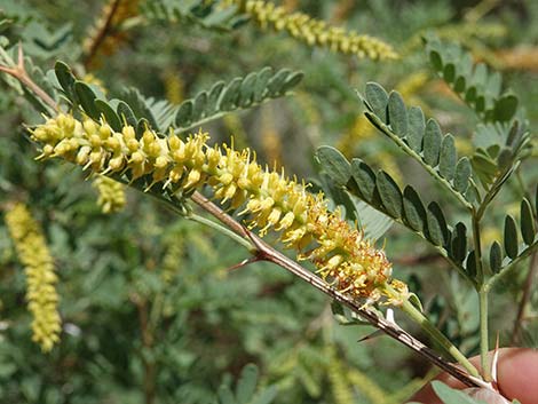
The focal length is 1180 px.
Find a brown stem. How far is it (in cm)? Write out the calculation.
Position in the image: (299, 271)
Endpoints: (0, 65), (477, 385)
Size in the image = sqrt((477 - 0)^2 + (385 - 65)^2) = 574 px
Actual size ≈ 9.5 cm
Distance from the camera = focal length * actual size / size in the image = 1180 * 9.5 / 574 = 19.5 cm
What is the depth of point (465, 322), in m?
0.264
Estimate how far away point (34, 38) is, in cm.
25.8
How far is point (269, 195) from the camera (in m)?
0.189
